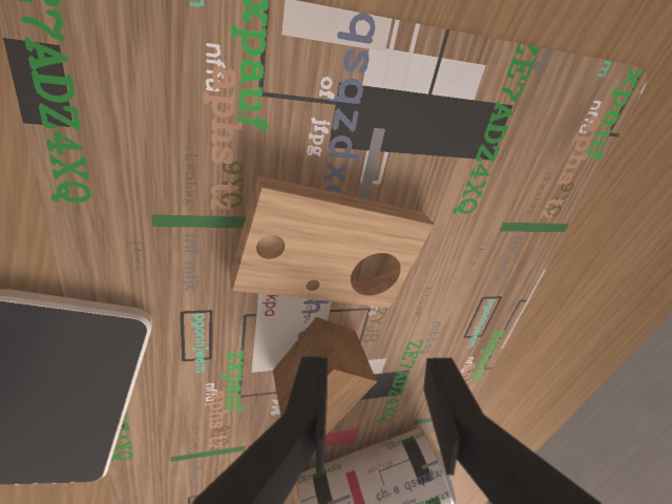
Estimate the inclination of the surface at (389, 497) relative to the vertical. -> 36 degrees.
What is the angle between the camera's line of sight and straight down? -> 38 degrees.
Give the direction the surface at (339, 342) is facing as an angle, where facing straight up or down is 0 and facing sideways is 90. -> 90 degrees.
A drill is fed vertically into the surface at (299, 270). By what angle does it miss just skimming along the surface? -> 90 degrees.
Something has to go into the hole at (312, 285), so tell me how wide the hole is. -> 0.8 centimetres.
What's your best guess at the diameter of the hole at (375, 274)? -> 3.0 centimetres.
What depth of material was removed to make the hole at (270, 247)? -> 0.5 centimetres.
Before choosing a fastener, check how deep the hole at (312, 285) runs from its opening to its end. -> 0.4 centimetres.
